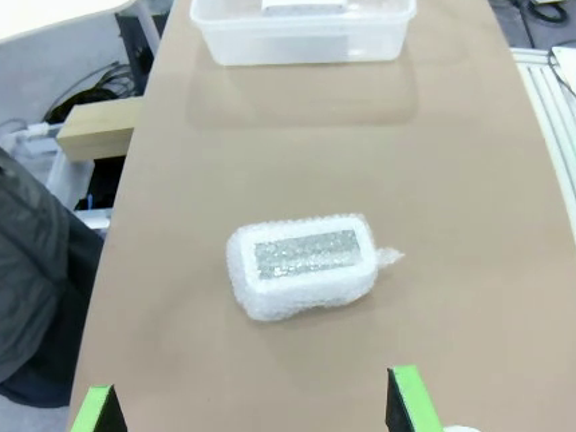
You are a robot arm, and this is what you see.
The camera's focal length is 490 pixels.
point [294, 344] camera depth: 504 millimeters
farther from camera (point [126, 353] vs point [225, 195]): point [225, 195]
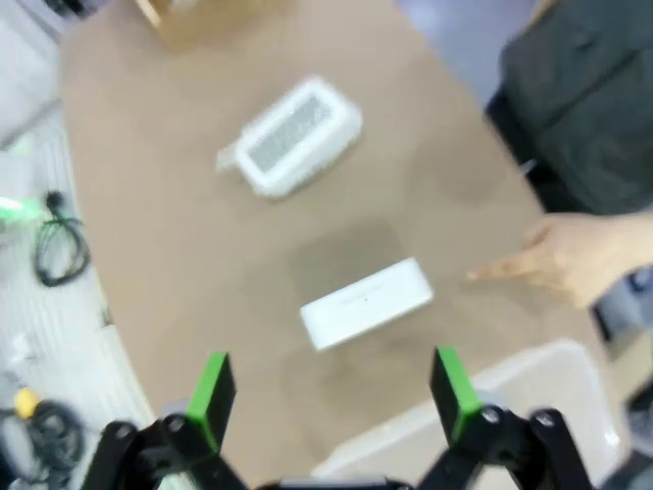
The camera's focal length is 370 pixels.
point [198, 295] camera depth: 453 millimeters
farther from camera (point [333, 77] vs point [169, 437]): point [333, 77]
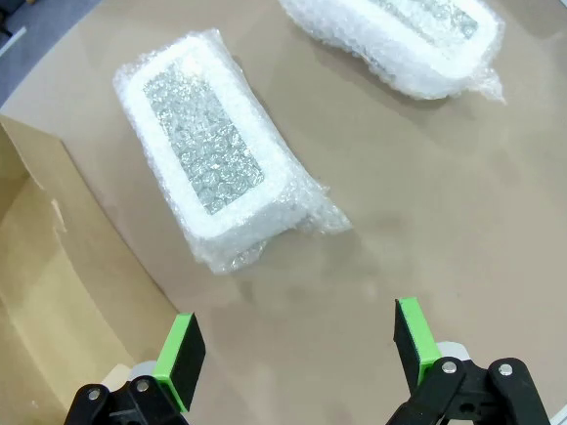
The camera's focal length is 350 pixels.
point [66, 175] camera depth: 265 millimeters
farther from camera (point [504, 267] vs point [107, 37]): point [107, 37]
